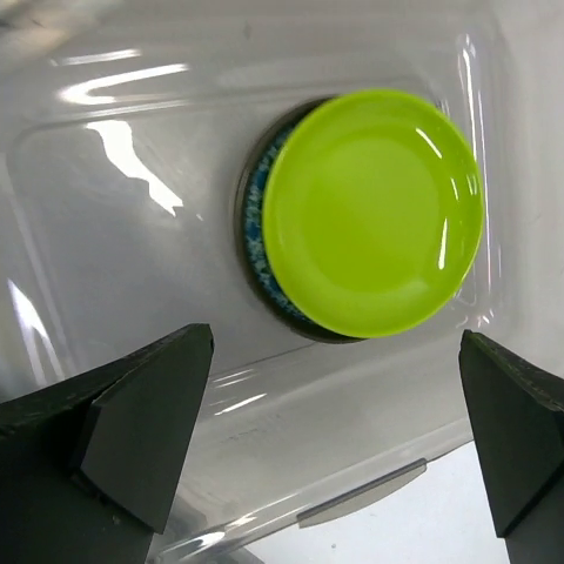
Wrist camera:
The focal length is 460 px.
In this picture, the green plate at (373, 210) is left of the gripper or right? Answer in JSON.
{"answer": "right"}
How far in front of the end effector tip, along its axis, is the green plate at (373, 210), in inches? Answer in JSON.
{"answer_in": 5.3}
